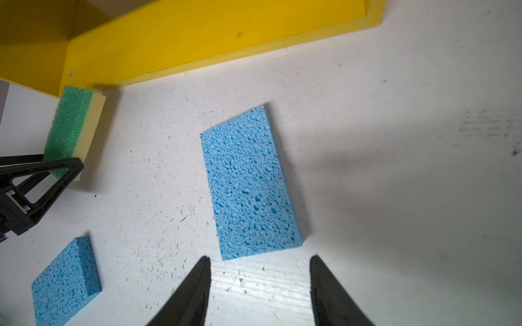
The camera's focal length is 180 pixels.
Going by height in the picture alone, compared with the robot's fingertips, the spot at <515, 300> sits lower.
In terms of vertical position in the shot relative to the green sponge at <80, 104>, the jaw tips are further down.
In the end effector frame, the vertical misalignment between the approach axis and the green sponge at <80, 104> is 40 mm up.
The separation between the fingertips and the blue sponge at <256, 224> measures 64 mm.
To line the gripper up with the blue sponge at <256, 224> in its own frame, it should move 2 mm left and 30 mm down.
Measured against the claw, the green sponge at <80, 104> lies left.
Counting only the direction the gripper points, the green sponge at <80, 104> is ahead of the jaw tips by 189 mm.
